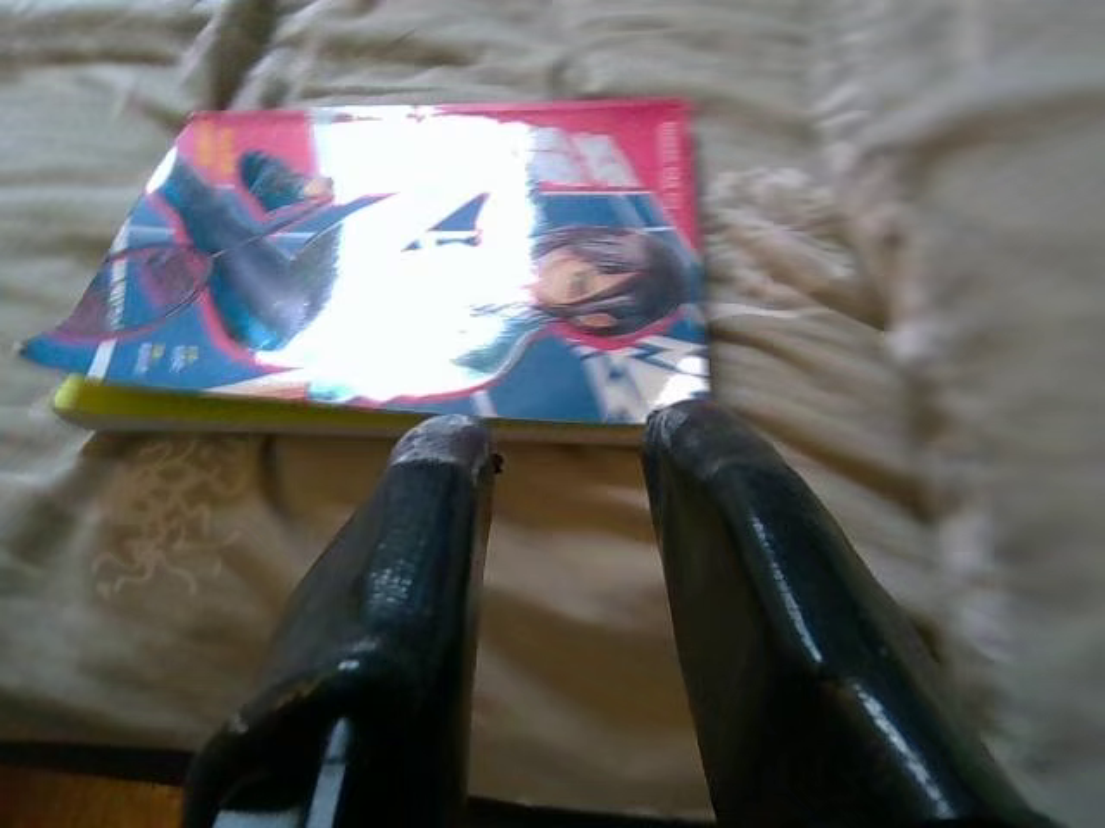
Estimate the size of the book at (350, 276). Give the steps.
Physical size: about 21.2 cm
Opposite edges: (90, 283), (701, 267)
Size in the image = sqrt((701 - 90)^2 + (283 - 267)^2) = 611 px
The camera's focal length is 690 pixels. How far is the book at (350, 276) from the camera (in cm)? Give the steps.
Distance = focal length * physical size / size in the image = 690 * 21.2 / 611 = 23.9 cm
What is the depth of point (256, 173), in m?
0.276
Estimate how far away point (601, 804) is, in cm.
21.0
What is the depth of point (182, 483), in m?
0.227
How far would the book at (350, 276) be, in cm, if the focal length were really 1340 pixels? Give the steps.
Distance = focal length * physical size / size in the image = 1340 * 21.2 / 611 = 46.5 cm
